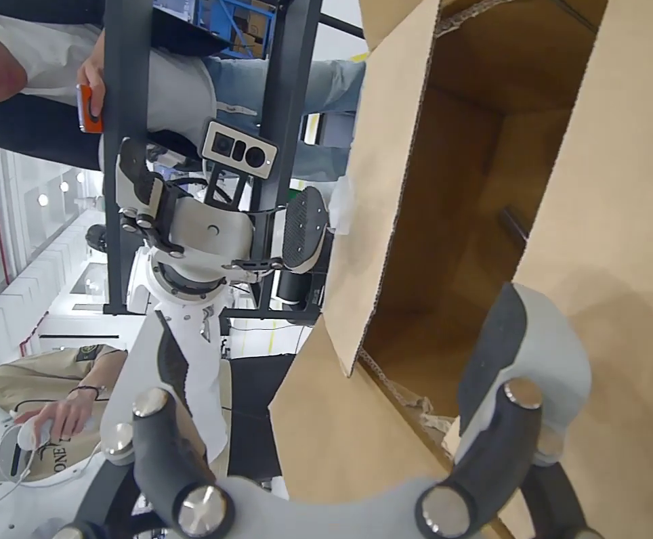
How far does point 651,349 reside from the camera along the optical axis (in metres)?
0.09

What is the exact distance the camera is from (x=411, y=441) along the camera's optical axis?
7.13 inches

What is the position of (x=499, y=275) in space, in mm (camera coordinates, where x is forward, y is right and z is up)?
(310, 168, -11)

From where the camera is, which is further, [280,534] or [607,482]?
[607,482]

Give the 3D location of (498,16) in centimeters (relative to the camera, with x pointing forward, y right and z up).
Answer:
(16.5, 9.1, 13.5)

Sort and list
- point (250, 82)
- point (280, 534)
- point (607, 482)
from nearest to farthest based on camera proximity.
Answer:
point (280, 534) < point (607, 482) < point (250, 82)

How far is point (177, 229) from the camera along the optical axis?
9.45 inches

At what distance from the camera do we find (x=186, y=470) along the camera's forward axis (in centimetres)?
6.7

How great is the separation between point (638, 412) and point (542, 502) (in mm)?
53

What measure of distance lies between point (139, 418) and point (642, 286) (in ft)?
0.48

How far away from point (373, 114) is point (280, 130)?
1.861 feet

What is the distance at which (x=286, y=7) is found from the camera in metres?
0.80

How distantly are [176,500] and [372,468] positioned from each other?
16.8cm

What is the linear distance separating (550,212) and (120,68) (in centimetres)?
71.6

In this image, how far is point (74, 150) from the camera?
2.340ft

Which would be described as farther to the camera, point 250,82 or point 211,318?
point 250,82

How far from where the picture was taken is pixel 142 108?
766mm

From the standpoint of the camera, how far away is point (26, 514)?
0.39 m

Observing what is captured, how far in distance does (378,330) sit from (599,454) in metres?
0.19

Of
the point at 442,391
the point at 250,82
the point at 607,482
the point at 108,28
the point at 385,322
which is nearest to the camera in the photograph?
the point at 607,482

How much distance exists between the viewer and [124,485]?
0.238 feet

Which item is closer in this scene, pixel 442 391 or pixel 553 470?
pixel 553 470

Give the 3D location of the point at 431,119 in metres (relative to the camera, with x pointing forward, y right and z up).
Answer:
(0.255, 0.083, 0.116)
